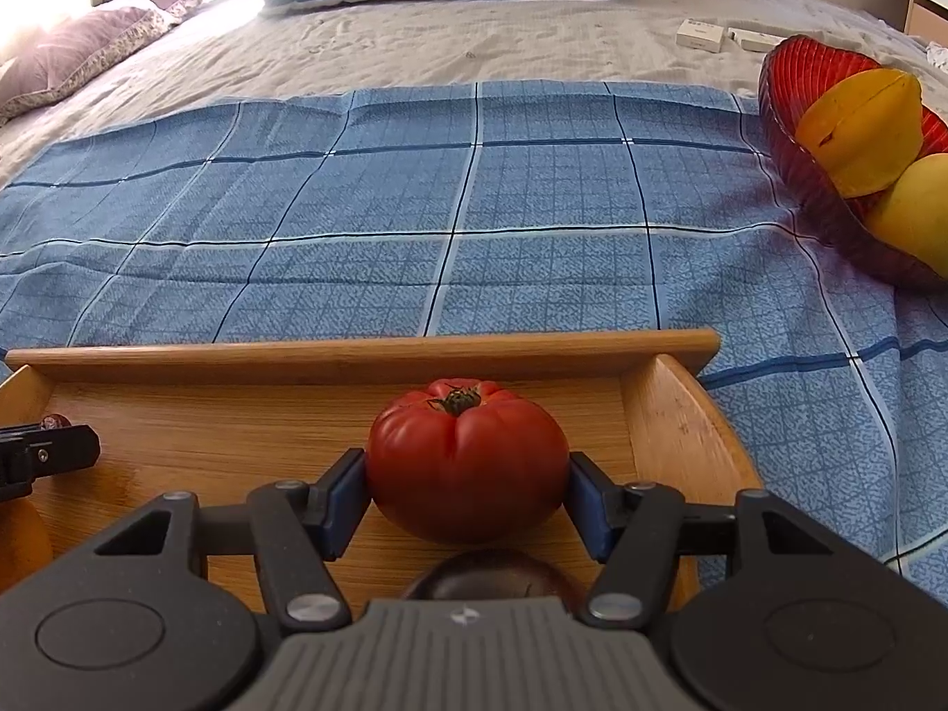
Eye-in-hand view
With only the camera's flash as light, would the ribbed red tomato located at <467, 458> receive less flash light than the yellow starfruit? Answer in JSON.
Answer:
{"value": "no"}
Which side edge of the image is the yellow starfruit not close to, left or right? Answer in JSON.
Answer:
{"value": "left"}
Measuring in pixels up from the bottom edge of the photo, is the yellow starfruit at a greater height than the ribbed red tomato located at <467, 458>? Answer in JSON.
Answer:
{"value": "yes"}
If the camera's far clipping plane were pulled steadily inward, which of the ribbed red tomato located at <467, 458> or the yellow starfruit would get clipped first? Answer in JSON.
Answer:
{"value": "the yellow starfruit"}
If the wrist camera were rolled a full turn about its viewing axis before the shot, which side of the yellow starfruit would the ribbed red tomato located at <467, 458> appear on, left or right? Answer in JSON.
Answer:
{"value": "left"}
